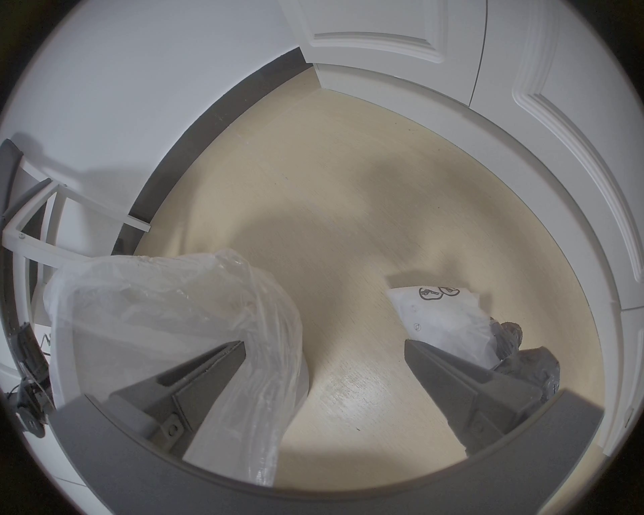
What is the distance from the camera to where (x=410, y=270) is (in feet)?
0.700

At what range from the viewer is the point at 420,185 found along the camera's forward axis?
23.4cm

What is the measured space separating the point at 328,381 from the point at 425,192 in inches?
12.05

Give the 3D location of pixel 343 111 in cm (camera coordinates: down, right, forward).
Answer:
(-33.1, 4.9, 31.8)

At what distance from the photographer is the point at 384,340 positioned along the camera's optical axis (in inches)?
7.92

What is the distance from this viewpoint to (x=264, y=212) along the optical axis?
0.307m

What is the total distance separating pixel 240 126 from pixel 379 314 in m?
0.623

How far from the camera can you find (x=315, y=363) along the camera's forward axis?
220 millimetres

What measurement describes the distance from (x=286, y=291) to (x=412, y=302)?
173 millimetres

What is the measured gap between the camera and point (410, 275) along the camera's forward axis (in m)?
0.211

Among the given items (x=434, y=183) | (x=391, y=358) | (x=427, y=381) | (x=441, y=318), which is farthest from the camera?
(x=434, y=183)

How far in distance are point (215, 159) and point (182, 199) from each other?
0.159 m

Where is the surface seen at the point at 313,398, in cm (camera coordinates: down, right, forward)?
(20.2, -1.2, 20.7)

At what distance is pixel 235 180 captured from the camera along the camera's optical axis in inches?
14.17

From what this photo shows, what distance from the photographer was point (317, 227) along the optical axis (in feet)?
0.874

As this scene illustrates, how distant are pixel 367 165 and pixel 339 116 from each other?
0.166m

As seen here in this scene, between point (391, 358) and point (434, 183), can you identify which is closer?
point (391, 358)

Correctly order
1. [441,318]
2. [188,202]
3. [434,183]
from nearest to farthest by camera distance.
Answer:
[441,318]
[434,183]
[188,202]

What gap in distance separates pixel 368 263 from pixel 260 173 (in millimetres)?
293

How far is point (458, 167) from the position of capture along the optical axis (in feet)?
0.721

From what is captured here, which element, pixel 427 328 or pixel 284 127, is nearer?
pixel 427 328

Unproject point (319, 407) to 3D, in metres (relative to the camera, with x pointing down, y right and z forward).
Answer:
(0.212, -0.004, 0.200)

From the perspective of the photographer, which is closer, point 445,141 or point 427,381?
point 427,381
